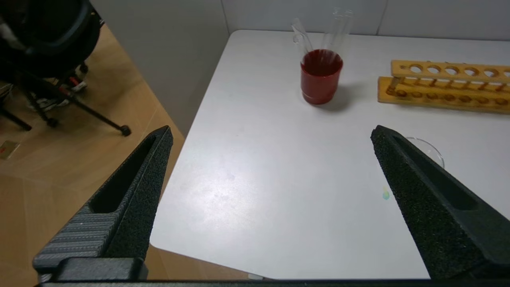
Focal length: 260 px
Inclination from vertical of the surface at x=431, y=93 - 85 deg
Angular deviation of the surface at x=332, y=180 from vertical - 90 deg
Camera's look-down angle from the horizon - 58 deg
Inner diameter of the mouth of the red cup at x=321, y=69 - 2.9 inches
